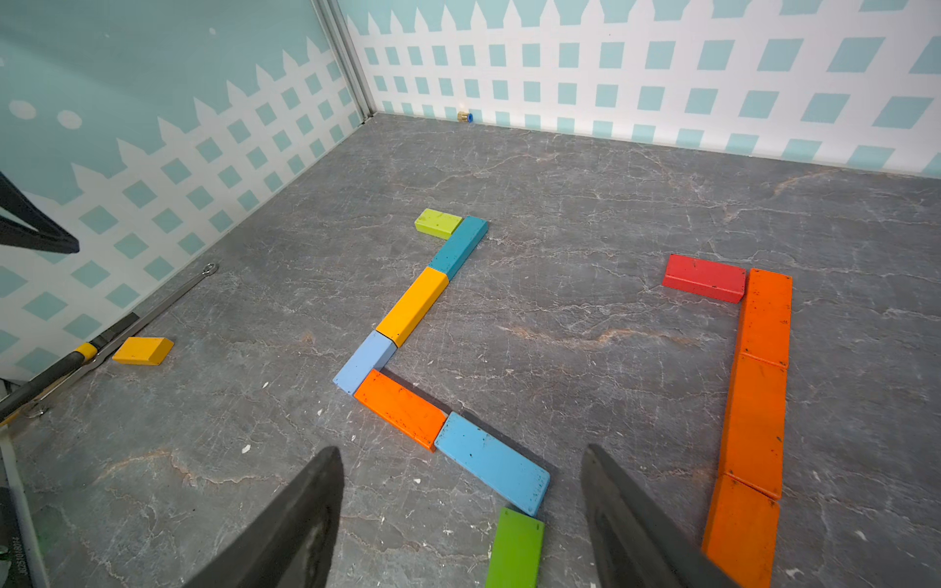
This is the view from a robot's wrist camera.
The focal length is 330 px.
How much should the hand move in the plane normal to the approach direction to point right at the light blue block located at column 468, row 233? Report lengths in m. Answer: Right: 0.004 m; down: 0.039 m
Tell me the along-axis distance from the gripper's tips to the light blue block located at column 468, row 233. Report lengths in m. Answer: 0.322 m
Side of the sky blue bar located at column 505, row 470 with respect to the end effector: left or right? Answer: Right
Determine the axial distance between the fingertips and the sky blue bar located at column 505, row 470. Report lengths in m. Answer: 0.096 m
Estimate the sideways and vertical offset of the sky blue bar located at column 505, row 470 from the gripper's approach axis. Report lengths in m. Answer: Right: 0.030 m; down: 0.132 m
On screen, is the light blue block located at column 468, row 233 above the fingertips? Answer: Yes
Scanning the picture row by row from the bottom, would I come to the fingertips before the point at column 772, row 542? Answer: No
